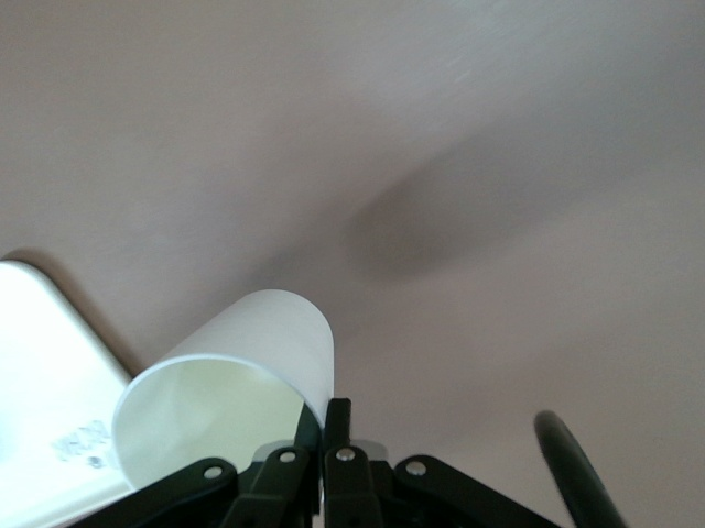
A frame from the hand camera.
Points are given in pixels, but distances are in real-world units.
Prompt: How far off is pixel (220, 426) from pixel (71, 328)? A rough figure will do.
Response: about 22 centimeters

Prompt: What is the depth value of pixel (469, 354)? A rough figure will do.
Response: about 31 centimeters

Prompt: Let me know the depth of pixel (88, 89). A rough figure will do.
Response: about 27 centimeters

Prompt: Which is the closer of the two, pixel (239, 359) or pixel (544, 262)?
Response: pixel (239, 359)

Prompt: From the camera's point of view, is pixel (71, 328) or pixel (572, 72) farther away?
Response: pixel (71, 328)

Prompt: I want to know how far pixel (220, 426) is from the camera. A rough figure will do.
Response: about 18 centimeters

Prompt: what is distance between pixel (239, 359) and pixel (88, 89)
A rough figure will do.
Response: about 24 centimeters

